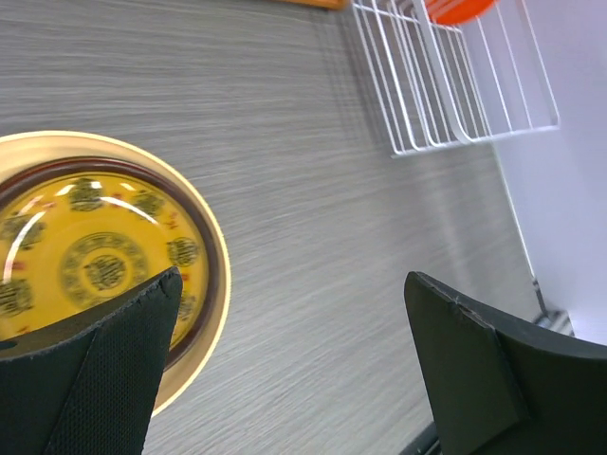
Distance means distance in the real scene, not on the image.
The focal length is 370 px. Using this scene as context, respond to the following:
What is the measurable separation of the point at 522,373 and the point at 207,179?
29.2 cm

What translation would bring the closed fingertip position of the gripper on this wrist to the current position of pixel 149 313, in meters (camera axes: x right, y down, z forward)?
(-0.045, 0.008, -0.034)

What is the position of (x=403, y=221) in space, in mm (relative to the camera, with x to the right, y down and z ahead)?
(127, -11, 477)

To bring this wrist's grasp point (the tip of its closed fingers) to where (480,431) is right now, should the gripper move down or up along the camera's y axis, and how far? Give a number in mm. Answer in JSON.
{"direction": "down", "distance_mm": 31}

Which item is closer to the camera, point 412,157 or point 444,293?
point 444,293

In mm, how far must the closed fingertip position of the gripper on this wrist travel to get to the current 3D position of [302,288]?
218

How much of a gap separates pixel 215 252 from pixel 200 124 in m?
0.121

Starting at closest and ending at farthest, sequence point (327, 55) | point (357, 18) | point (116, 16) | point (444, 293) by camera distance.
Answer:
point (444, 293) < point (116, 16) < point (327, 55) < point (357, 18)

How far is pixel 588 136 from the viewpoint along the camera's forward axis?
640 mm

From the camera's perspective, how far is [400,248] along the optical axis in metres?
0.464

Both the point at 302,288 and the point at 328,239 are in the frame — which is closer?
the point at 302,288

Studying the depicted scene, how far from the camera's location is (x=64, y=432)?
7.4 centimetres

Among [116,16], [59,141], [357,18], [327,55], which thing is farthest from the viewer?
[357,18]

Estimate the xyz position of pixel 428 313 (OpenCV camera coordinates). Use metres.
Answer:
(0.041, 0.028, 0.123)

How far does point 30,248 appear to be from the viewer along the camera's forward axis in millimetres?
229

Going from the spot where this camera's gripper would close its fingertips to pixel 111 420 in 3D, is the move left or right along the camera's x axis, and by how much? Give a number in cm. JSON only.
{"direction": "left", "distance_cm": 4.5}

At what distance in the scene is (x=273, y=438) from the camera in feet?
1.043

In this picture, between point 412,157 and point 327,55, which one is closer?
point 327,55

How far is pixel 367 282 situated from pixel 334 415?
0.142m

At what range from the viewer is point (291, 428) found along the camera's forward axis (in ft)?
1.083

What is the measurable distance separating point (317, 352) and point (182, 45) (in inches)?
12.31

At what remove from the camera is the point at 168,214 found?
0.917ft

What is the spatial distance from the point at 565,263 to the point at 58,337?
0.844 meters

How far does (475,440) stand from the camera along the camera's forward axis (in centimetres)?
9.1

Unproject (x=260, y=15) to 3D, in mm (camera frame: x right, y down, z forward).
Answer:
(-47, -229, 395)

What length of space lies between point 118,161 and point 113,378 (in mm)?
208

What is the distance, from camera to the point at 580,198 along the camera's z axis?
2.195ft
